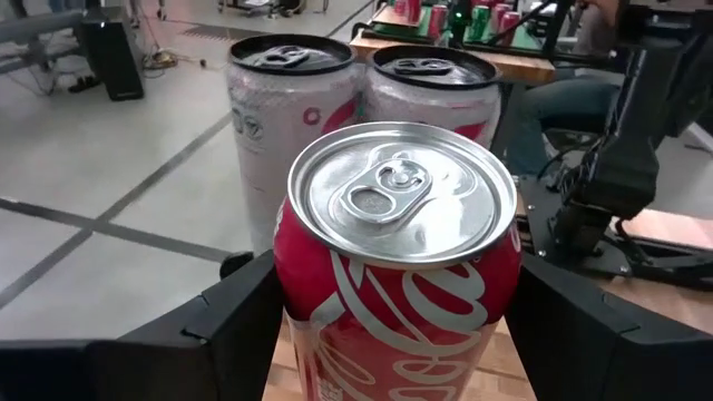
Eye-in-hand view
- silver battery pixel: no silver battery in view
- red can pixel: (401, 277)
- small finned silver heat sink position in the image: not in this picture
